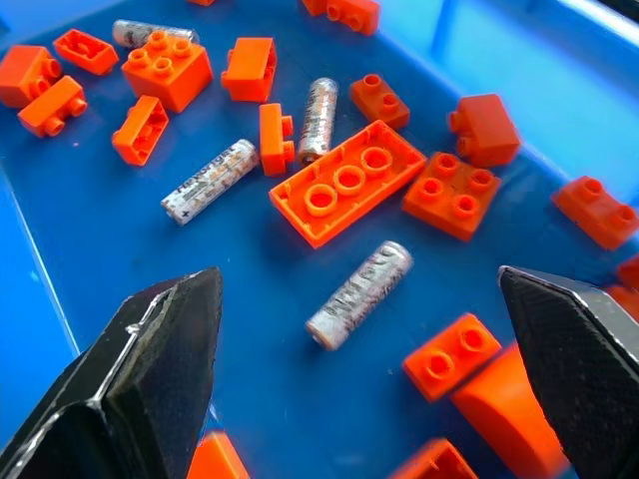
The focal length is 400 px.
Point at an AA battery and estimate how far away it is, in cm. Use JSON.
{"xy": [322, 97], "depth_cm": 19.2}
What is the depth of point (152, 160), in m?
0.19
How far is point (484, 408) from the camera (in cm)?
11.8
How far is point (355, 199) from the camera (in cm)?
16.7
